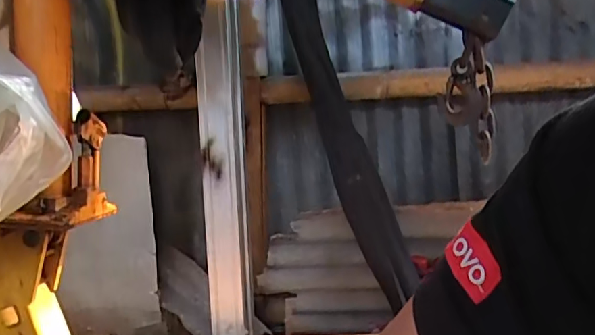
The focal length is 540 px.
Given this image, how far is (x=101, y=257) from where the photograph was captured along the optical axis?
1602 mm

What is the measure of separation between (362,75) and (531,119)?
1.538ft

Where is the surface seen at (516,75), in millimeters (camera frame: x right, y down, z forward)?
(563, -235, 1379)

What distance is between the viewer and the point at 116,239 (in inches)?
62.23

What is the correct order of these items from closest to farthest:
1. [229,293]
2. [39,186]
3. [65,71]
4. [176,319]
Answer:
[39,186], [65,71], [229,293], [176,319]

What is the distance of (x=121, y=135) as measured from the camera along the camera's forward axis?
142.5 centimetres

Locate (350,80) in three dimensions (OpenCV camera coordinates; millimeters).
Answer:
(136, -224, 1372)

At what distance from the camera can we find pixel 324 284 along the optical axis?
1492mm

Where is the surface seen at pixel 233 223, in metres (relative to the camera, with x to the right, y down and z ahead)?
(-0.152, 0.132, 1.275)

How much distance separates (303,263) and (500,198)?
1178 mm

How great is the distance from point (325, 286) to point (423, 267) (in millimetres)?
288

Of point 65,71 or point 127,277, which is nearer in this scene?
point 65,71

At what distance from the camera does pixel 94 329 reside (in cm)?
162.2

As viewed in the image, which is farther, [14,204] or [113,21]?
[113,21]

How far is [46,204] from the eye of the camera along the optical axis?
2.794 feet

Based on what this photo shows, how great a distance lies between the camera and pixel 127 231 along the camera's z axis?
5.166ft

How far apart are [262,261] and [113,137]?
20.76 inches

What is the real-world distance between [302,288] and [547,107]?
82.2cm

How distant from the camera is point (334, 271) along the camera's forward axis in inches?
57.64

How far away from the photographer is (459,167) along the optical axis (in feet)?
4.923

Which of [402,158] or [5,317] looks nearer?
[5,317]

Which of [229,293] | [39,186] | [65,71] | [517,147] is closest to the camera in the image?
[39,186]

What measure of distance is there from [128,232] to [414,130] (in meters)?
0.875
